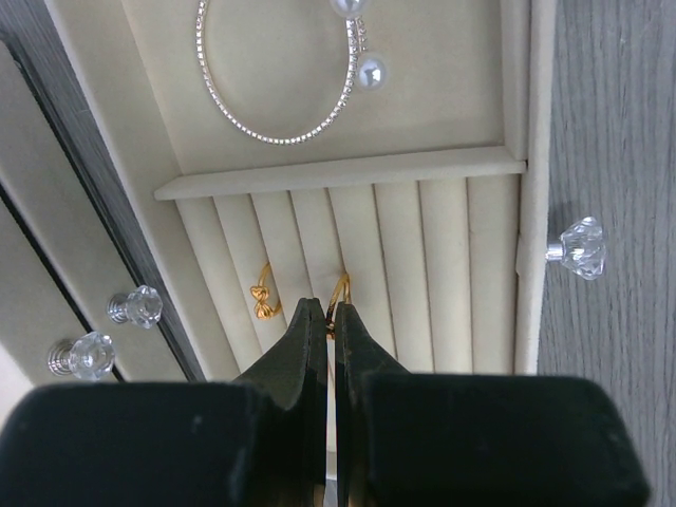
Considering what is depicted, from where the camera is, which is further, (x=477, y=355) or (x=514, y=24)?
(x=477, y=355)

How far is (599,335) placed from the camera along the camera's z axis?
156 mm

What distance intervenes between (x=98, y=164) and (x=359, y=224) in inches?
4.69

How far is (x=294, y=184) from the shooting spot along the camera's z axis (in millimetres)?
136

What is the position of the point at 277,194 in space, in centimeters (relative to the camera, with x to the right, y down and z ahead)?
(-2.2, -2.1, 14.5)

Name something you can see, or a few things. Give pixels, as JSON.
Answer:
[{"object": "gold ring", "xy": [340, 285]}]

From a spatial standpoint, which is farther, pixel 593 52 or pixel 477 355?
pixel 477 355

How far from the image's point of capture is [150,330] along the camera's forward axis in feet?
0.677

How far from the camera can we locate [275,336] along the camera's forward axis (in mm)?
179

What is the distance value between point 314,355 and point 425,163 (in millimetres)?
67

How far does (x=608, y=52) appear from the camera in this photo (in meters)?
0.113

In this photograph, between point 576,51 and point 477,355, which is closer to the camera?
point 576,51

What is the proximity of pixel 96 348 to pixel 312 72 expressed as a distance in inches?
5.09

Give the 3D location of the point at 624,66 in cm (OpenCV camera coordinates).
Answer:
(7.9, -5.3, 11.4)

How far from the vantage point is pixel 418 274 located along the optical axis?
0.145 metres

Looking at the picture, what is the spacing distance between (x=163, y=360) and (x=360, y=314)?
0.115 m

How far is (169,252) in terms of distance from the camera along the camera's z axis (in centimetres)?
15.7

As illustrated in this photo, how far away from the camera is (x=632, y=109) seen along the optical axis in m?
0.118
